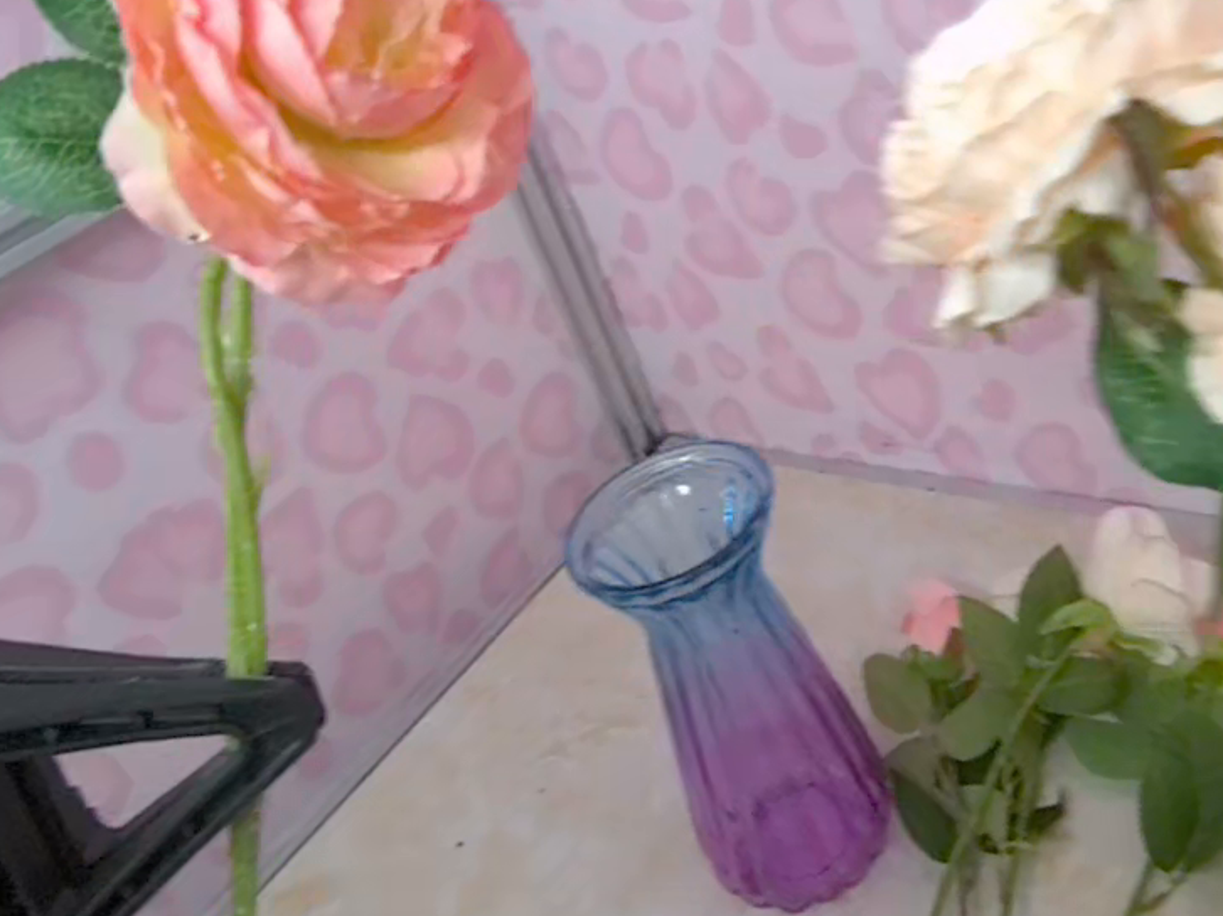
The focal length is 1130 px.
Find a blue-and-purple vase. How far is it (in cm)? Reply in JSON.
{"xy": [753, 741], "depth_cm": 53.5}
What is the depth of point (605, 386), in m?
1.020
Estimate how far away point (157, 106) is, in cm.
18.4
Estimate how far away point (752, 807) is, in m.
0.549
